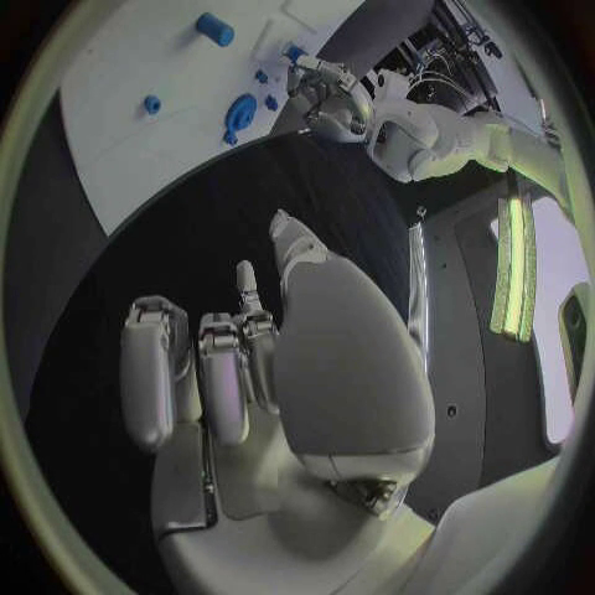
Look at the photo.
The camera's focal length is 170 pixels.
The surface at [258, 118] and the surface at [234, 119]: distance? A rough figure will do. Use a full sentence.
The real-world distance between the surface at [258, 118] and the surface at [234, 119] is approximately 9 centimetres.
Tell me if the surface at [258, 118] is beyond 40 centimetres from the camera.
no
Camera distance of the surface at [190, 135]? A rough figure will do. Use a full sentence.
Measured from the camera, the surface at [190, 135] is 17 centimetres away.
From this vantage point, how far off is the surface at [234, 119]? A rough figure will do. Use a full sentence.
Relative to the camera, the surface at [234, 119] sits at a depth of 20 centimetres.
